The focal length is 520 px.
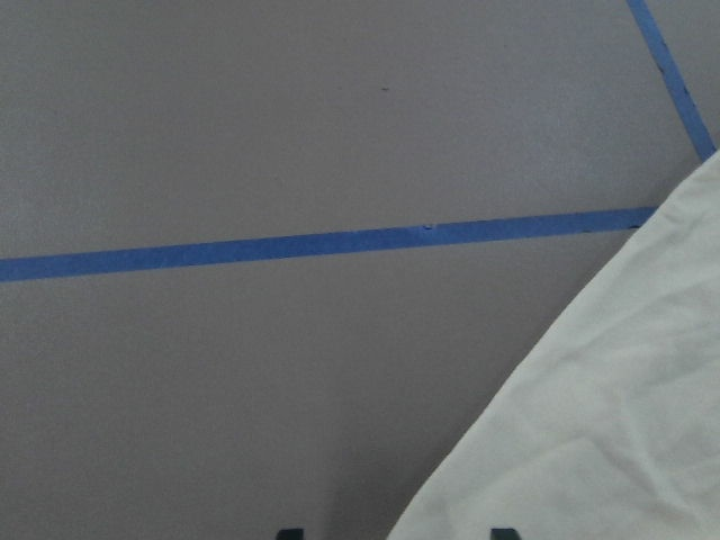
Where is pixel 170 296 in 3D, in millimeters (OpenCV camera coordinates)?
(-73, 9, 201)

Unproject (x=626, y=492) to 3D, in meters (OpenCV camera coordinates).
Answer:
(0.089, 0.073, 0.175)

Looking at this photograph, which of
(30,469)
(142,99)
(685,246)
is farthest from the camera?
(142,99)

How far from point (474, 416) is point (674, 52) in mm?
217

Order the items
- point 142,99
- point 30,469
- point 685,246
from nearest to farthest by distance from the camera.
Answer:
point 30,469
point 685,246
point 142,99

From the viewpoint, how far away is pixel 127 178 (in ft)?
0.731

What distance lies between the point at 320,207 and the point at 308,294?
0.129 feet

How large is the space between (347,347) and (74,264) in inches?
4.41

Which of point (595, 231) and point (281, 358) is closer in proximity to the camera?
point (281, 358)

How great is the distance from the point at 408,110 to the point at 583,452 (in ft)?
0.526

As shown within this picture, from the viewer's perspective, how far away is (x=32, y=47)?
25.3 centimetres

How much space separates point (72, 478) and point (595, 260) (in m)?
0.209

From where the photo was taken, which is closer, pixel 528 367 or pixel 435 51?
pixel 528 367

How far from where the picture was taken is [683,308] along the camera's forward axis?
0.666ft

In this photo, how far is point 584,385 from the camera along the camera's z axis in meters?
0.190

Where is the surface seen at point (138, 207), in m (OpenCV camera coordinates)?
(-0.092, -0.027, 0.217)

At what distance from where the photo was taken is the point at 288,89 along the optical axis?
246mm

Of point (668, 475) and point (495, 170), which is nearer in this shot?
point (668, 475)

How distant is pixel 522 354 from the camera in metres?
0.196

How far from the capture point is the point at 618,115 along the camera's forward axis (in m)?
0.246

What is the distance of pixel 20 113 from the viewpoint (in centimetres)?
23.6

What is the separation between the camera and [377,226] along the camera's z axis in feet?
0.710

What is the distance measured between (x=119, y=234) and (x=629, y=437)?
20.7 cm
